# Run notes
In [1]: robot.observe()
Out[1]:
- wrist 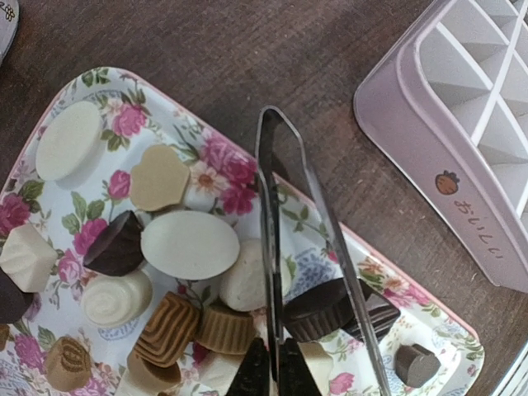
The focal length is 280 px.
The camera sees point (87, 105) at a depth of 10 cm.
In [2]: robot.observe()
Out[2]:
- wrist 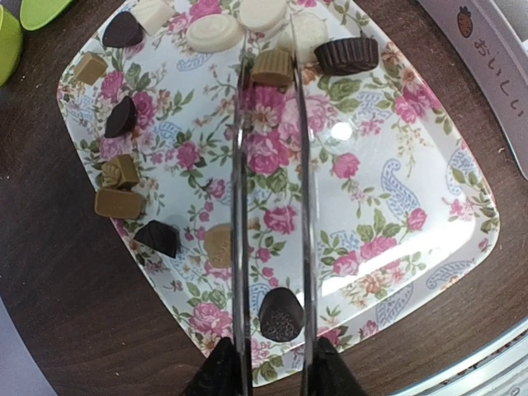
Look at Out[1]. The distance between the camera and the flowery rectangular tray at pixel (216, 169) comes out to 12 cm.
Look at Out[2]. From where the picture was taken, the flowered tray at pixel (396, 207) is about 15 cm away.
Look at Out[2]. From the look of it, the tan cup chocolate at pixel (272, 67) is 14 cm from the camera.
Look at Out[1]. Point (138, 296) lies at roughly 11 cm from the camera.
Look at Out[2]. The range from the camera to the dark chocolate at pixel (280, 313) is 16 cm.
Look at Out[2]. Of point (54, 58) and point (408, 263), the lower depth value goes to point (408, 263).
